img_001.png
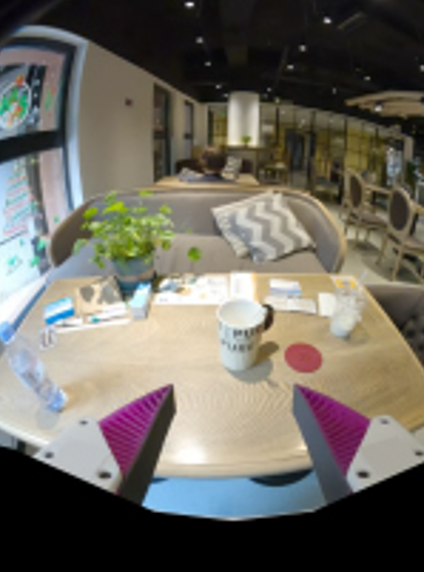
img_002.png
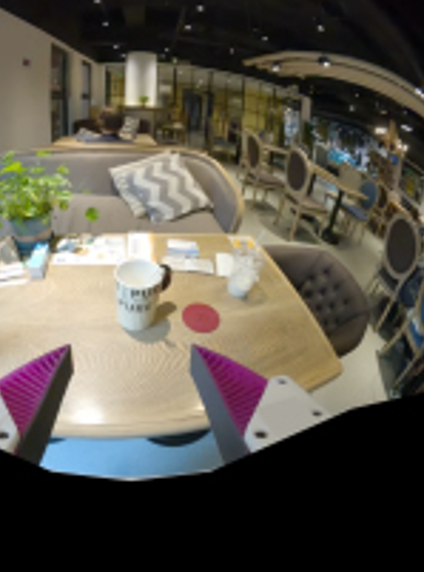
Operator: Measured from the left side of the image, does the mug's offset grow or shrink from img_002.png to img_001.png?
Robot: grow
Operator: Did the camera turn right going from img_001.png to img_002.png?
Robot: yes
